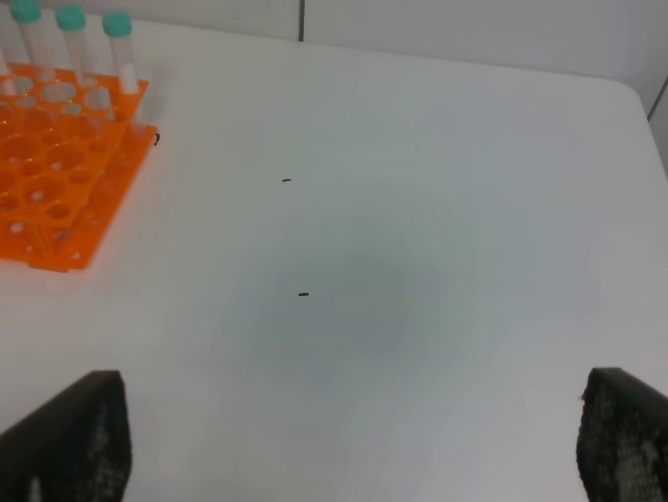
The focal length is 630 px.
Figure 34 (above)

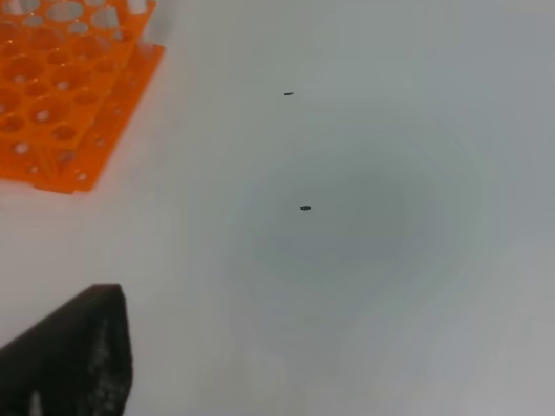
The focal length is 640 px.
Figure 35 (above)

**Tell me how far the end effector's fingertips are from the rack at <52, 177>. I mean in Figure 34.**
39.6 cm.

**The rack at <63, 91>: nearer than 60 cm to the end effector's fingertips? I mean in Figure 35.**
Yes.

